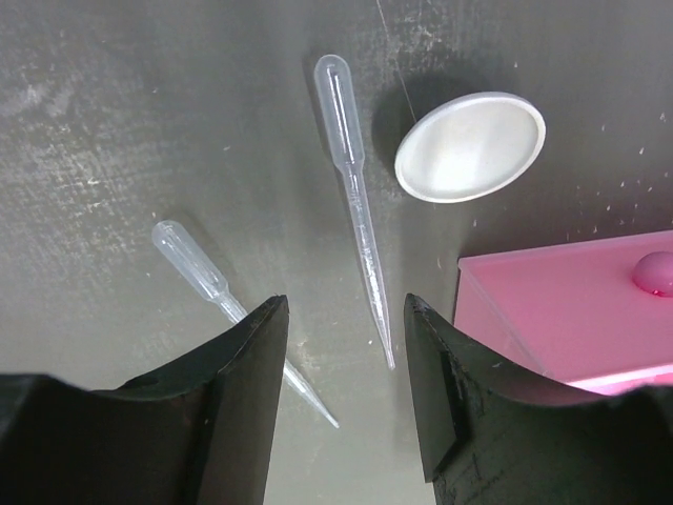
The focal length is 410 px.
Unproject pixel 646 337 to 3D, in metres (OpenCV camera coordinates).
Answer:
(0.108, 0.030, 0.144)

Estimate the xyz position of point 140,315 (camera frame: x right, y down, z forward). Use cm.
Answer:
(-8.8, 2.7, 17.8)

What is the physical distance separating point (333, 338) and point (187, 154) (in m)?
0.109

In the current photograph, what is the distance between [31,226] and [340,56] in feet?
0.419

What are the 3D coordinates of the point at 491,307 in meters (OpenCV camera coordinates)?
(0.060, 0.022, 0.165)

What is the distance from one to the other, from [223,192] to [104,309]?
0.076 m

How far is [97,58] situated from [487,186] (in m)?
0.143

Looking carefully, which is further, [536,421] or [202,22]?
[202,22]

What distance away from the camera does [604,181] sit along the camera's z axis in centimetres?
18.1

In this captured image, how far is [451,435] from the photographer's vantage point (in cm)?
7.8

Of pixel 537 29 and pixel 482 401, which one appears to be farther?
pixel 537 29

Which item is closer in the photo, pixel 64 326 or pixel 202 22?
pixel 202 22

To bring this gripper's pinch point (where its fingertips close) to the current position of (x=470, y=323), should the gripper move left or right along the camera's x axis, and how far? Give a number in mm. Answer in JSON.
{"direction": "right", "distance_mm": 58}

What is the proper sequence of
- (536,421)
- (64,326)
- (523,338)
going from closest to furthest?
(536,421) → (523,338) → (64,326)

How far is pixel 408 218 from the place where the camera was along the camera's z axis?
0.174m

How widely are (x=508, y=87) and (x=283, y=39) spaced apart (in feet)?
0.275

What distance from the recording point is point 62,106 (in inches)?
5.15

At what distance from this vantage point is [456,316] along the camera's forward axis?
7.98 inches

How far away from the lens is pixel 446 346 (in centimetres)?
9.4

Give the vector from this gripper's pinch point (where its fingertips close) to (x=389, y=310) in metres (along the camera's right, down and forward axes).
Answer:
(0.022, 0.009, 0.051)

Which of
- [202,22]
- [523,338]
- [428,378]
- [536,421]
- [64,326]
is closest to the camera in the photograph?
[536,421]

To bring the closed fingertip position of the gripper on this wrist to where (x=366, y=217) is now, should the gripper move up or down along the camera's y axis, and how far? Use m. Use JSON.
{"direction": "up", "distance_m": 0.034}

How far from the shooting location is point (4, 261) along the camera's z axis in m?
0.155

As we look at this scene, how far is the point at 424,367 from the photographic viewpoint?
0.349ft

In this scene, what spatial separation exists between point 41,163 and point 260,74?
81mm

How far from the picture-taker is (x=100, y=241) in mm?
157

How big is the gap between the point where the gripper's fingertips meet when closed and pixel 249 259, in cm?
4.8
